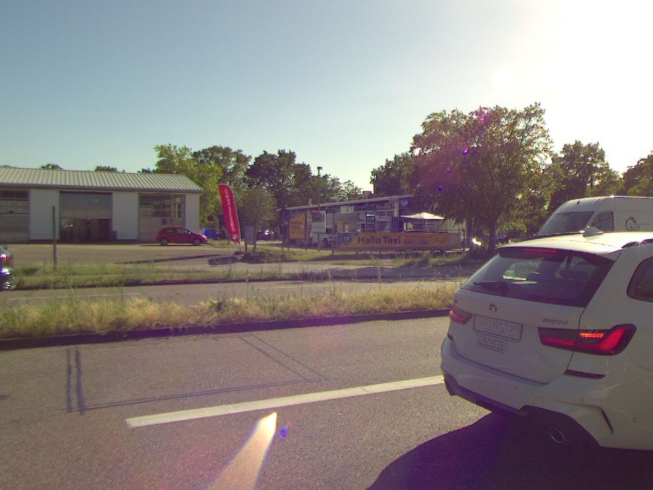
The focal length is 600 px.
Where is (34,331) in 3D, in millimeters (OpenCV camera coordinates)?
(-3537, 1004, 7959)

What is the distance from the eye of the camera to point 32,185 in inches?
2063

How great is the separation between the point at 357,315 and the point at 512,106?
26366 mm

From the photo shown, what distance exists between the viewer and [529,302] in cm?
342

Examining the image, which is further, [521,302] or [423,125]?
[423,125]

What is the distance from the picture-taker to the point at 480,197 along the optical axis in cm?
3016

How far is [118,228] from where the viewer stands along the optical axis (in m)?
54.9

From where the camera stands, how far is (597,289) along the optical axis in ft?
10.8

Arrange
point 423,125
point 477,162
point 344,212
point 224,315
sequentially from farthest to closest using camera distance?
point 344,212 > point 423,125 > point 477,162 > point 224,315

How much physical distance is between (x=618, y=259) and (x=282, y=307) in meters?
6.47

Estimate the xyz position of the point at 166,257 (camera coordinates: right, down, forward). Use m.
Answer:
(-7.56, 0.55, 30.07)

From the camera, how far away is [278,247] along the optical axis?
32.6 metres

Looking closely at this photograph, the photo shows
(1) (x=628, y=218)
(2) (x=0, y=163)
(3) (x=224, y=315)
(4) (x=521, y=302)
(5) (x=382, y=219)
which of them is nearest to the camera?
(4) (x=521, y=302)

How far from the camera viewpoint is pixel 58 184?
52.9m

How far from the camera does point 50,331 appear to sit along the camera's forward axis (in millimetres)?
7883

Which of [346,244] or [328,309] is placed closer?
[328,309]

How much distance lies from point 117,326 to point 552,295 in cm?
635

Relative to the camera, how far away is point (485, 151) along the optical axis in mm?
34731

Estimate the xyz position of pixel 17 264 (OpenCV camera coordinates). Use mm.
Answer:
(-6385, 379, 13577)

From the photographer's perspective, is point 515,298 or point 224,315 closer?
point 515,298

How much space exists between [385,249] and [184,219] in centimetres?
2755

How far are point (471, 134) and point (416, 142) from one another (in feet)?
9.78

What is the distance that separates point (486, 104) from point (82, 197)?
1453 inches
